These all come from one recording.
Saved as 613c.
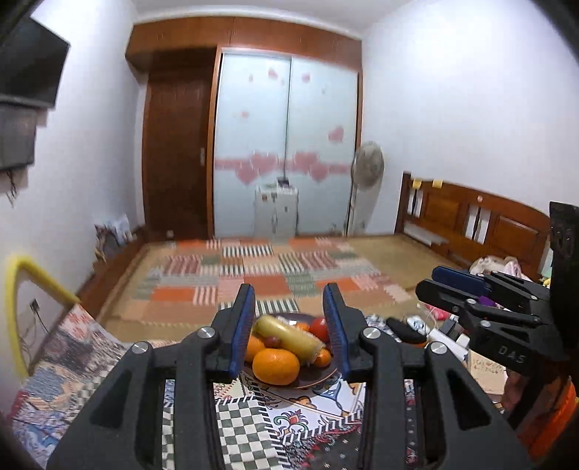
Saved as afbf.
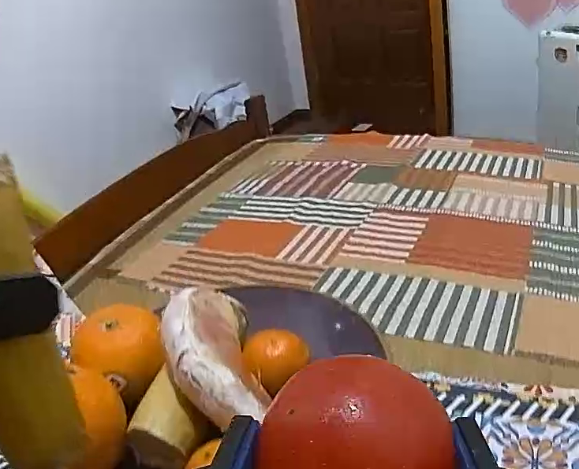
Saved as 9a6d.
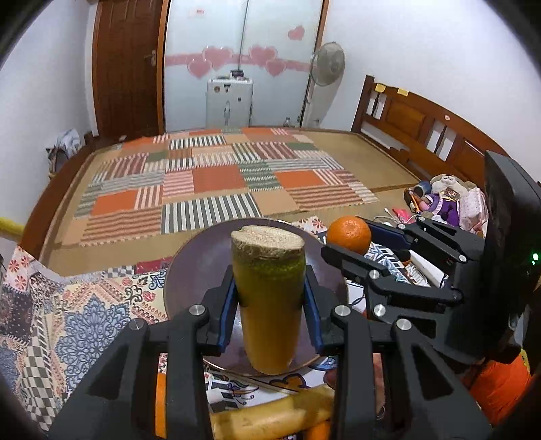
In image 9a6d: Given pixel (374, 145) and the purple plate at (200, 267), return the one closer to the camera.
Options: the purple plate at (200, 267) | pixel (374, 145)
the purple plate at (200, 267)
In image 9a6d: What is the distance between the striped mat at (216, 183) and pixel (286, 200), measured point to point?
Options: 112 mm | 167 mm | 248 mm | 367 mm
248 mm
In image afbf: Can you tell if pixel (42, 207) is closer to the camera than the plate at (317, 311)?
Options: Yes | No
No
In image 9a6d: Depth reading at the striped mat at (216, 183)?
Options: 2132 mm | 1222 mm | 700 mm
700 mm
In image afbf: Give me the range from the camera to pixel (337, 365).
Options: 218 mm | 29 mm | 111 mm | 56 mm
111 mm
